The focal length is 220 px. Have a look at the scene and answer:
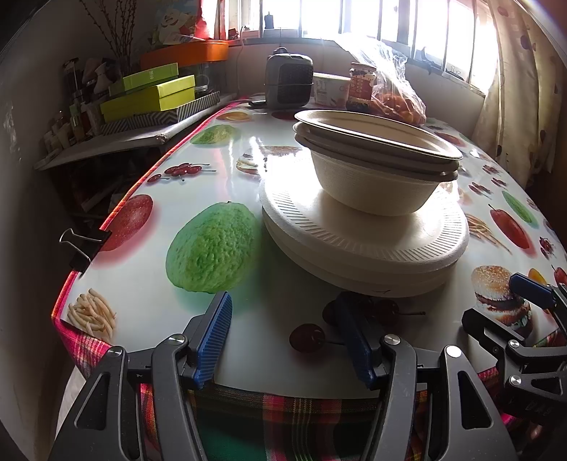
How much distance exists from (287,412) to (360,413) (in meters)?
0.038

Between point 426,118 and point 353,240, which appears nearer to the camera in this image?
point 353,240

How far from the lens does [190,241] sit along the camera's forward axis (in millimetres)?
160

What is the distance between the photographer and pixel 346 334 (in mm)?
94

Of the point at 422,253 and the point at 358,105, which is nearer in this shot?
the point at 422,253

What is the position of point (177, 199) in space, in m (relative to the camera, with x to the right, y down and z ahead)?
(-0.103, -0.031, 0.199)

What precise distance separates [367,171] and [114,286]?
18.7 cm

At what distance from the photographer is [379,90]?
0.476 metres

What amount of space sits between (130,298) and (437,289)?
215 mm

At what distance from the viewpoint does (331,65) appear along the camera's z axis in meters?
0.618

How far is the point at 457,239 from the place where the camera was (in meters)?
0.117

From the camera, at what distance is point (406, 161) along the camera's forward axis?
9.9cm

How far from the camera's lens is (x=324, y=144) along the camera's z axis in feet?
0.381

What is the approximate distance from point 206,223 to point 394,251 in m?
0.140

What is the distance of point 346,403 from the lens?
84 mm

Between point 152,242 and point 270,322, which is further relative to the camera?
point 152,242

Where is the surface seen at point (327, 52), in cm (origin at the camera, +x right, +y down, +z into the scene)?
(15.4, -62.8, 58.7)

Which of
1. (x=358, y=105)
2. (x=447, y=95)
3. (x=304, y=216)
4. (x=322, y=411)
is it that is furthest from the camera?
(x=447, y=95)

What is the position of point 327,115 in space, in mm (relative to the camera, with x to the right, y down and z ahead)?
(40, -104, 179)

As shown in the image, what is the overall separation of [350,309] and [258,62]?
84.7 cm

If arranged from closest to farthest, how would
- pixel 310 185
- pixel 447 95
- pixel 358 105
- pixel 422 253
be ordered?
pixel 422 253, pixel 310 185, pixel 358 105, pixel 447 95

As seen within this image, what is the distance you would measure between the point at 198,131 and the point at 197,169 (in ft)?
0.518

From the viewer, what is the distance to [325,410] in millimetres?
83
